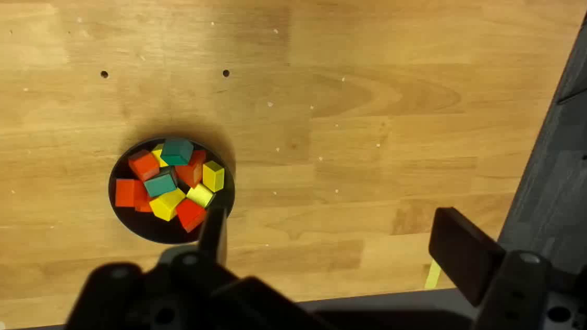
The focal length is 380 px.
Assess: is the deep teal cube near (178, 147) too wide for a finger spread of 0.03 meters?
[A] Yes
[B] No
[A] Yes
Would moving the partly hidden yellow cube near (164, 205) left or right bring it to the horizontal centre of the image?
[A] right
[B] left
[A] right
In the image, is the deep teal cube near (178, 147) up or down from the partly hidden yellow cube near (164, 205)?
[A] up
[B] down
[A] up
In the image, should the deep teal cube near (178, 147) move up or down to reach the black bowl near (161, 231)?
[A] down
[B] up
[A] down
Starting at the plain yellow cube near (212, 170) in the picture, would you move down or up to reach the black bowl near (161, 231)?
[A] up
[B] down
[B] down
